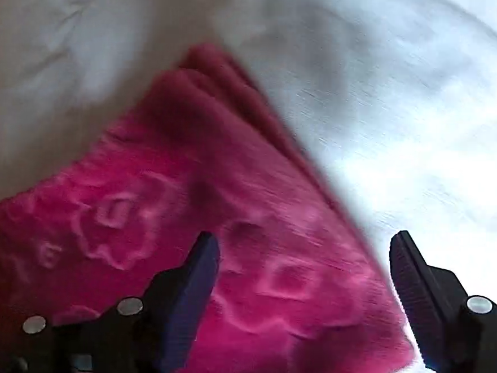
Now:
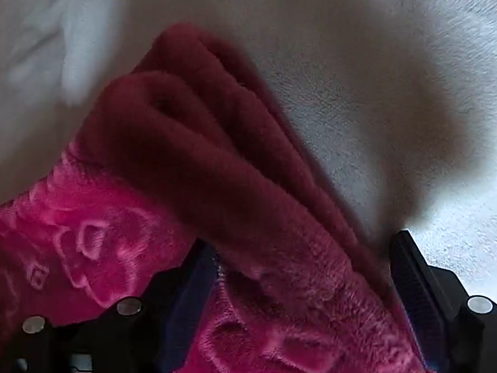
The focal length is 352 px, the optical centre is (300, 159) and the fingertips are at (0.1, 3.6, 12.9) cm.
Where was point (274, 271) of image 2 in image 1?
[271, 213]
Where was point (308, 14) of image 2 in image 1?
[288, 43]
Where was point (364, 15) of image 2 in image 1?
[327, 44]
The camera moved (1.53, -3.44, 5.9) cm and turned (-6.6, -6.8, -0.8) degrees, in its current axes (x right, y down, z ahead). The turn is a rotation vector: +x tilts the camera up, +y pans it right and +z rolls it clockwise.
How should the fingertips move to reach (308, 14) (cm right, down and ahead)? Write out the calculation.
In image 1: (288, 43)
Lens distortion: small
With the camera's turn undone = (288, 43) rotated by (6.6, 6.8, 0.8) degrees = (332, -4)
Disparity in x = 332 − 308 = 24 px
Pixels from centre = 332 − 300 = 32 px
Depth = (focal length × move right − pixels from centre × move ahead) ÷ disparity = (352 × 1.53 − 32 × 5.9) ÷ 24 = (538.56 − 188.8) ÷ 24 = 349.76 ÷ 24 = 14.6 cm
Right of the camera ≈ 0.4 cm
Down from the camera ≈ -6.4 cm
From the fingertips = (right, down, depth) − fingertips = (0.4, -6.4, 14.6) − (0.1, 3.6, 12.9) = (0.3, -10.0, 1.7) cm
If I closed now, would that point be between the fingertips? no
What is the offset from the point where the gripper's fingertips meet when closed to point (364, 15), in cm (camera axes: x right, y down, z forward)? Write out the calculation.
In image 1: (327, 44)
Lens distortion: too large to triangulate
Depth by eye ≈ 14.2 cm
Right of the camera ≈ 2.8 cm
Down from the camera ≈ -6.3 cm
From the fingertips = (right, down, depth) − fingertips = (2.8, -6.3, 14.2) − (0.1, 3.6, 12.9) = (2.7, -9.9, 1.3) cm
If I closed now, would that point be between the fingertips? no
